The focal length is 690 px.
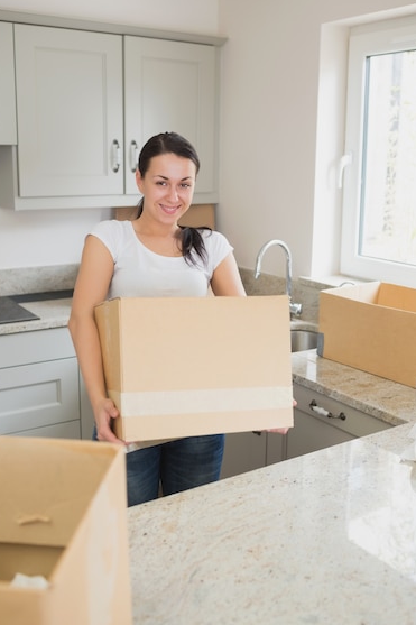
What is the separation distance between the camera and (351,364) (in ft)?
7.19

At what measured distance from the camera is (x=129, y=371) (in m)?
1.37

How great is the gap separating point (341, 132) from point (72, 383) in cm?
154

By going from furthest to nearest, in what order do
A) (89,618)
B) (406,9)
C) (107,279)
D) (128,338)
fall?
1. (406,9)
2. (107,279)
3. (128,338)
4. (89,618)

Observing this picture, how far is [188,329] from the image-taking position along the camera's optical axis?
54.8 inches

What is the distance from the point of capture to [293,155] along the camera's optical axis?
9.69 ft

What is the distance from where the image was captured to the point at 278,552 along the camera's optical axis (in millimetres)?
1136

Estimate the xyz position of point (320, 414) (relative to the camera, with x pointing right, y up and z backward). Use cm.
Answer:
(34, -31, -206)

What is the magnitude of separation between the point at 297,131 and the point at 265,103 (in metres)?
0.27

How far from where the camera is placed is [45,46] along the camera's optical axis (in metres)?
2.73

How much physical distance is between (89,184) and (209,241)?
1331 millimetres

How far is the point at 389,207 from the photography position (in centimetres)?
276

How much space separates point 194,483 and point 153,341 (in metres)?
0.53

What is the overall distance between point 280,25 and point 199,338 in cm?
202

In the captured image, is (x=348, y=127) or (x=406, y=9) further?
(x=348, y=127)

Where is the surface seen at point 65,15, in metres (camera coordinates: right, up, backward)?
(-0.60, 1.25, -2.88)

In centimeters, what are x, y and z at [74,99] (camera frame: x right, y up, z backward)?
(-55, 88, -284)

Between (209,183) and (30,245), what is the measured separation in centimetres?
90

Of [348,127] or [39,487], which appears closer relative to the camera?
[39,487]

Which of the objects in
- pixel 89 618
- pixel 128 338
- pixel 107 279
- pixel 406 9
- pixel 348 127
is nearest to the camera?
pixel 89 618

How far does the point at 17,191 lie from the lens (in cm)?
279

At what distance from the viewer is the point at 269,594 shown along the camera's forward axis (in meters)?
1.03
